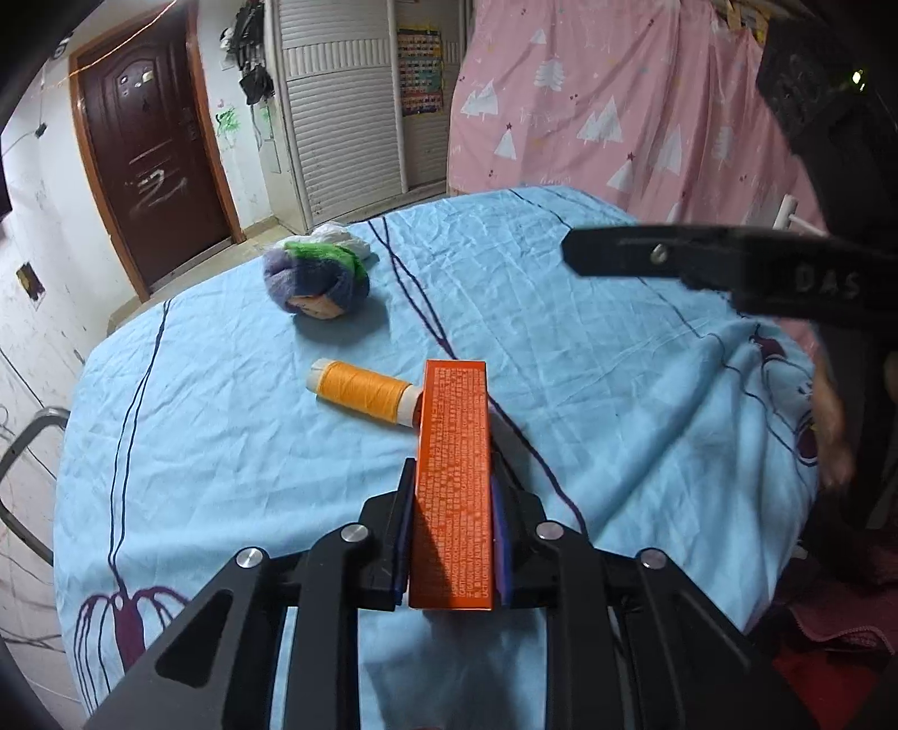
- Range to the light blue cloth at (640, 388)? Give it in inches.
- 6.3 in.
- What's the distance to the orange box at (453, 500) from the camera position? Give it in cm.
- 9.9 cm.
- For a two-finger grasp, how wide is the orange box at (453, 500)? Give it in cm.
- 2.2 cm.
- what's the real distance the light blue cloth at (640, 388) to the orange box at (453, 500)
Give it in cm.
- 11.9 cm.
